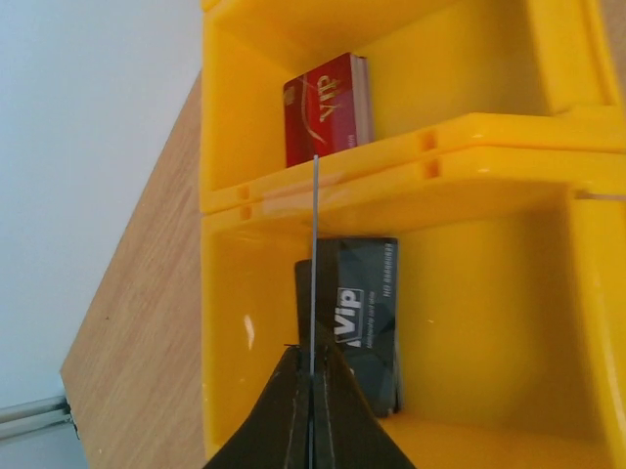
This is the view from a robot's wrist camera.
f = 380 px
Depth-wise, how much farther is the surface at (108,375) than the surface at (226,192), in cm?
20.6 centimetres
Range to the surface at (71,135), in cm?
31.9 centimetres
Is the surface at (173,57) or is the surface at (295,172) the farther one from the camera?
The surface at (173,57)
